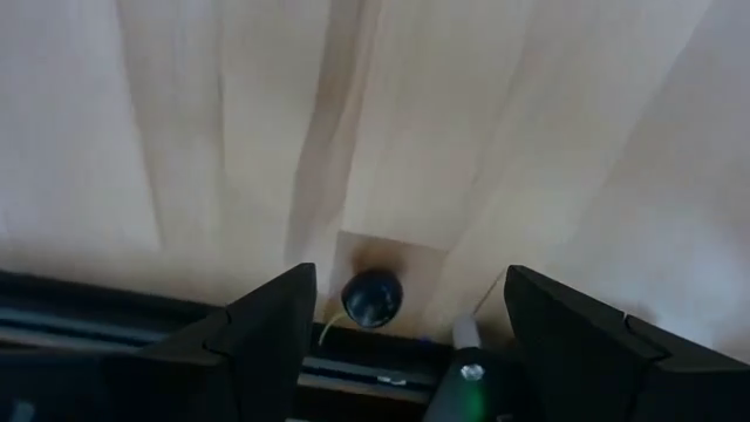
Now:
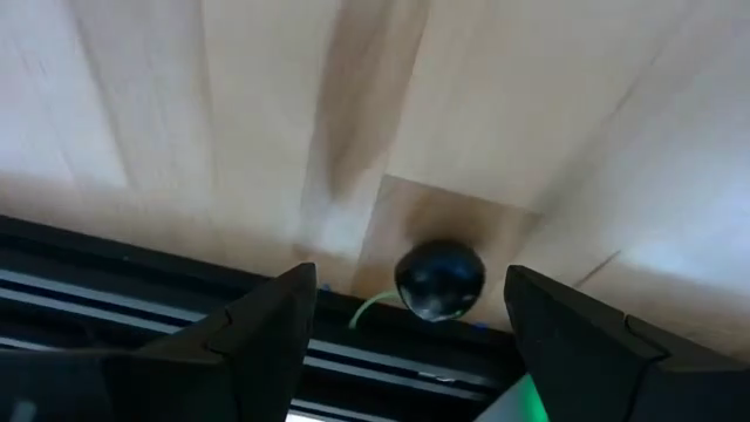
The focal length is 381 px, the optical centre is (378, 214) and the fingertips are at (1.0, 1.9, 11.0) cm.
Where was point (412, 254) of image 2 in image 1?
[354, 280]
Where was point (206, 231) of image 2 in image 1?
[215, 279]
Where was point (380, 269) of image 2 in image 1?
[333, 298]
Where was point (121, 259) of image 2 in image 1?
[148, 305]
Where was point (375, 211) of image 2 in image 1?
[335, 255]
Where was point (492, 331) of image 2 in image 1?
[432, 342]
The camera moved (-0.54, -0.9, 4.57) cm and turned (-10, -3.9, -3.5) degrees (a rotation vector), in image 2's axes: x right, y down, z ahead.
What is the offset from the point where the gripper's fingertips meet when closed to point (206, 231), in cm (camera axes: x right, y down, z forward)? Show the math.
In image 1: (215, 279)
Lens distortion: small
Without the rotation = (215, 279) rotated by (10, 3.9, 3.5) degrees = (245, 202)
Disparity in x = 245 - 206 = 39 px
Pixels from centre = 245 - 378 = -133 px
Depth = (focal length * move right - pixels from centre * move ahead) / disparity = (381 * (-0.54) - (-133) * 4.57) / 39 = (-205.74 - (-607.81)) / 39 = 402.07 / 39 = 10.3 cm
Right of the camera = (x - centre x) * depth / focal length = (206 - 378) * 10.3 / 381 = -4.6 cm
Down from the camera = (y - centre y) * depth / focal length = (231 - 214) * 10.3 / 381 = 0.5 cm
Offset = (right, down, depth) - fingertips = (-4.6, 0.5, 10.3) - (1.0, 1.9, 11.0) = (-5.6, -1.4, -0.7) cm
Would the fingertips close on that exact spot? no
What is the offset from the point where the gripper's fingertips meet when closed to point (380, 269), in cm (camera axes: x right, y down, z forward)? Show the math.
In image 1: (333, 298)
Lens distortion: small
Without the rotation = (333, 298) rotated by (10, 3.9, 3.5) degrees = (357, 228)
Disparity in y = 228 - 269 = -41 px
Pixels from centre = 228 - 214 = 14 px
Depth = (focal length * move down - pixels from centre * move ahead) / disparity = (381 * (-0.9) - 14 * 4.57) / (-41) = (-342.9 - 63.98) / (-41) = -406.88 / (-41) = 9.9 cm
Right of the camera = (x - centre x) * depth / focal length = (380 - 378) * 9.9 / 381 = 0.1 cm
Down from the camera = (y - centre y) * depth / focal length = (269 - 214) * 9.9 / 381 = 1.4 cm
Offset = (right, down, depth) - fingertips = (0.1, 1.4, 9.9) - (1.0, 1.9, 11.0) = (-0.9, -0.5, -1.1) cm
Would the fingertips close on that exact spot? yes
